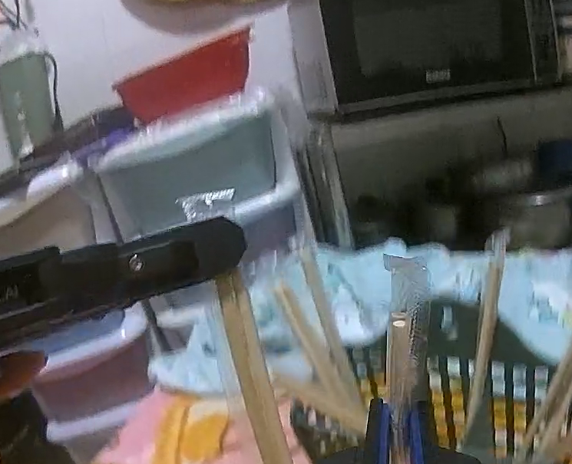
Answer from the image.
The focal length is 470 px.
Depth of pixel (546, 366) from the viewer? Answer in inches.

About 9.6 inches from the camera.

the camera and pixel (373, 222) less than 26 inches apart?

No.

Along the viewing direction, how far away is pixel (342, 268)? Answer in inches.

Somewhere near 25.2 inches.

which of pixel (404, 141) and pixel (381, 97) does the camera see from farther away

Looks like pixel (404, 141).

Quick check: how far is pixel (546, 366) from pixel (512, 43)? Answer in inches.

roughly 28.3 inches

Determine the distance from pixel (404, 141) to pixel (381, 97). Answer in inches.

~16.3 inches

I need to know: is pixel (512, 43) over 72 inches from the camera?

No.

